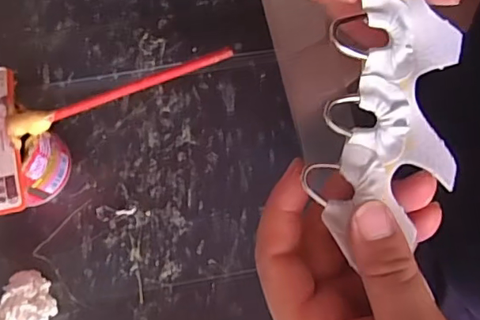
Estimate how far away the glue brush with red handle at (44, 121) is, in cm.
32.1
